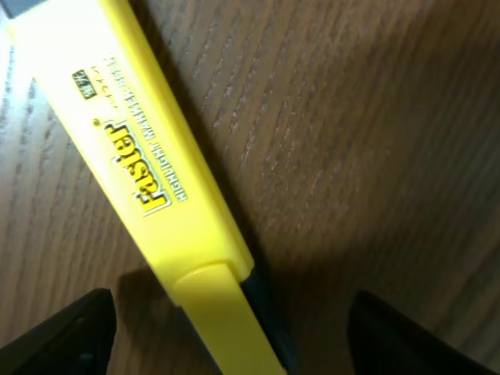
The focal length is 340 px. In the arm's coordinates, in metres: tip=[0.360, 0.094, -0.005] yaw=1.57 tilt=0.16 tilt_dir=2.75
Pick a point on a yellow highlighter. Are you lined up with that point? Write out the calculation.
Yellow highlighter: pixel (78, 38)
Where the gripper would land: (225, 307)
Offset right in the image ≈ -0.029 m
Offset up in the image ≈ 0.069 m
Image right, in the arm's axes = (cos(yaw), sin(yaw)) = (cos(1.57), sin(1.57)) = (0.001, 1.000)
Image up, in the arm's axes = (-sin(yaw), cos(yaw)) = (-1.000, 0.001)
Move = offset right · image right + offset up · image up = -0.029 · (0.001, 1.000) + 0.069 · (-1.000, 0.001) = (-0.069, -0.029) m
Target = tip + move = (0.360, 0.094) + (-0.069, -0.029) = (0.291, 0.065) m
Distance to move = √((-0.069)² + (-0.029)²) = 0.075 m
Lined up (within 0.02 m)? 0.075 ≥ 0.02, so no
